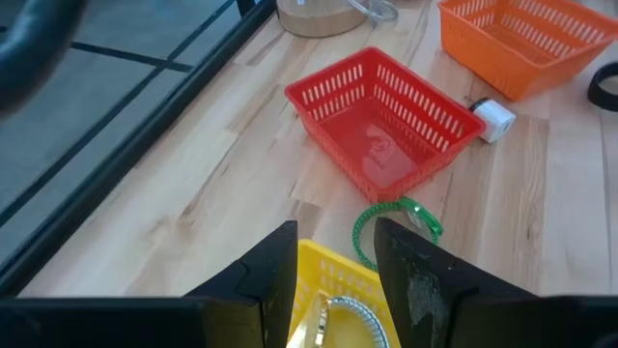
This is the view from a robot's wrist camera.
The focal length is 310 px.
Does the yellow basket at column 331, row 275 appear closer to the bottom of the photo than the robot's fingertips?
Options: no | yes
yes
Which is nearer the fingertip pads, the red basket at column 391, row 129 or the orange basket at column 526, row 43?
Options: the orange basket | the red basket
the red basket
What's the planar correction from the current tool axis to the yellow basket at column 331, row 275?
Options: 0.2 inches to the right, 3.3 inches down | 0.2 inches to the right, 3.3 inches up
0.2 inches to the right, 3.3 inches down
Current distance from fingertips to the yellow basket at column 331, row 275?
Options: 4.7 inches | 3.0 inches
4.7 inches
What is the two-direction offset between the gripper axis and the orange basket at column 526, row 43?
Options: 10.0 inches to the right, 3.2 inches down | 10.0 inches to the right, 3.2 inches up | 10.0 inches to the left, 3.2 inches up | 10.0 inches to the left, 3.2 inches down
10.0 inches to the right, 3.2 inches up
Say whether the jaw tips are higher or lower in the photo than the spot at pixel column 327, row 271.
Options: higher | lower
higher
